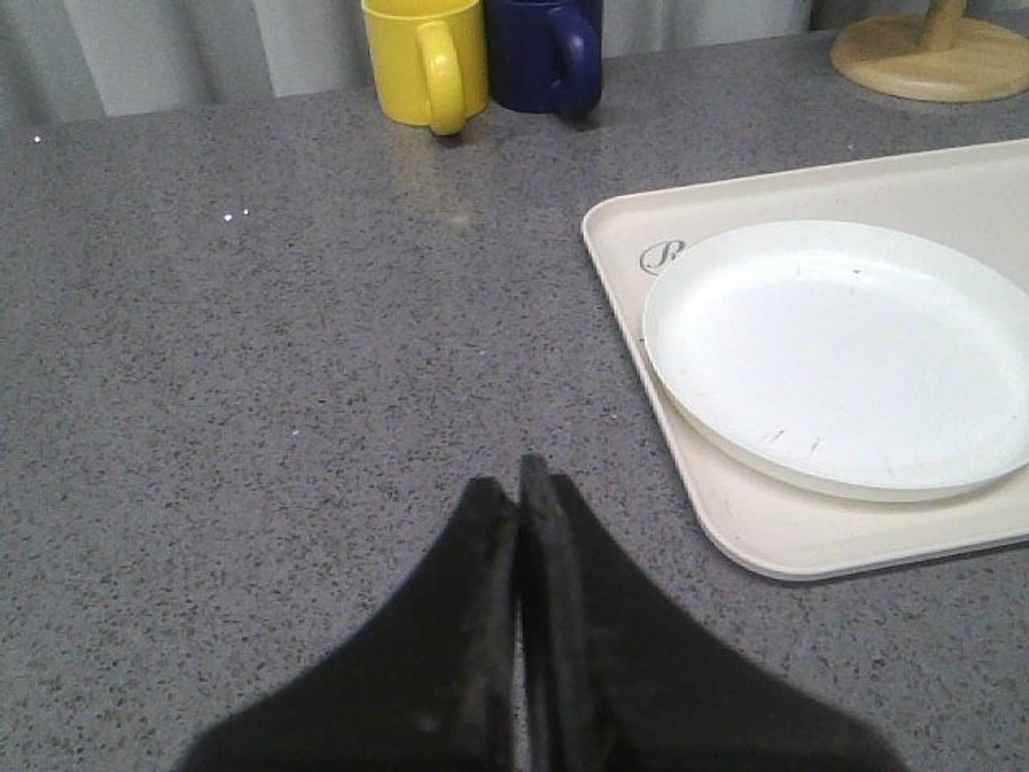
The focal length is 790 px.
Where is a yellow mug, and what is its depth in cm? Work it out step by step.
Location: (426, 44)
Endpoints: (373, 69), (486, 63)
Span in the image = √((486 - 373)² + (69 - 63)²) = 113 px
Real span ≈ 8.2 cm
Distance from the camera = focal length × real span / span in the image = 790 × 8.2 / 113 = 57.3 cm
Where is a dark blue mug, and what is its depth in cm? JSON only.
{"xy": [541, 41], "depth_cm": 55.9}
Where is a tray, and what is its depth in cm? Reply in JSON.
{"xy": [962, 197], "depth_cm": 48.1}
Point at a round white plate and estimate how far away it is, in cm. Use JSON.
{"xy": [848, 357], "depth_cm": 37.9}
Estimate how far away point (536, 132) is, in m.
0.578
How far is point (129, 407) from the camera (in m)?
0.386
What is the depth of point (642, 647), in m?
0.072
